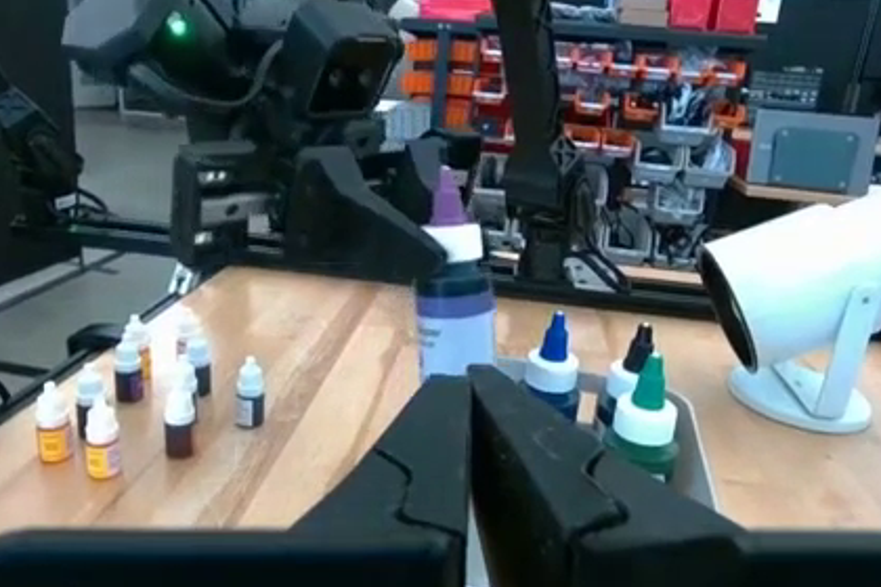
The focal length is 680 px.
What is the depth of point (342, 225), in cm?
29.8
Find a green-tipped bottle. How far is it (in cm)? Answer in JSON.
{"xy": [640, 439], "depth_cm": 30.8}
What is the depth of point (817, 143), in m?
2.06
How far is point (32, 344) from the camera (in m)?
2.34
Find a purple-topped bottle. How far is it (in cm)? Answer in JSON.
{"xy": [454, 294], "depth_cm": 28.9}
